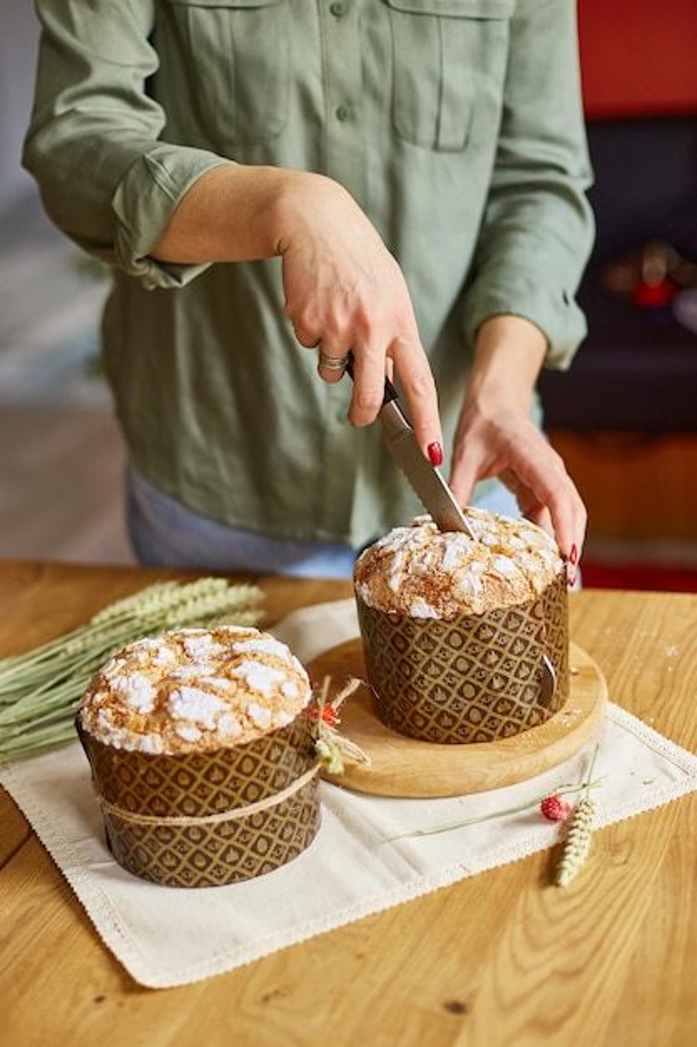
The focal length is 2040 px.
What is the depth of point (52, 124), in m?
1.455
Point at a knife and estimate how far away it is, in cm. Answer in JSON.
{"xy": [417, 464], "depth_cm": 132.3}
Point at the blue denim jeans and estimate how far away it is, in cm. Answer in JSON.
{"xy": [238, 546], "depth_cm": 166.2}
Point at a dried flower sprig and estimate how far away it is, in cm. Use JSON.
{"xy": [542, 803], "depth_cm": 123.2}
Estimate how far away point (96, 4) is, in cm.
145.6
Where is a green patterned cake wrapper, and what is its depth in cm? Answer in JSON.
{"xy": [209, 806], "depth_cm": 116.7}
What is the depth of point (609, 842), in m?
1.206
